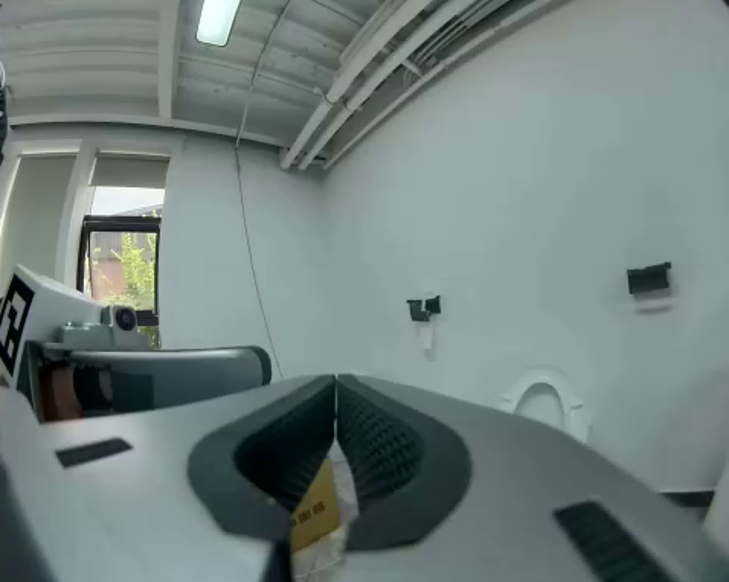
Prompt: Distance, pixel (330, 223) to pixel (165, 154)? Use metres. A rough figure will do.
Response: 1.72 metres

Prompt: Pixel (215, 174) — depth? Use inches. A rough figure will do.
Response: 63 inches

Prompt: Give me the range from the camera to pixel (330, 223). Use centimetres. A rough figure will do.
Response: 218 centimetres

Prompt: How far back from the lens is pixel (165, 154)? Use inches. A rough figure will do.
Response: 54 inches

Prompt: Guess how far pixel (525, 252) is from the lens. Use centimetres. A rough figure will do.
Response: 99 centimetres

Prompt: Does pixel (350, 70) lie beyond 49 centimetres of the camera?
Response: yes

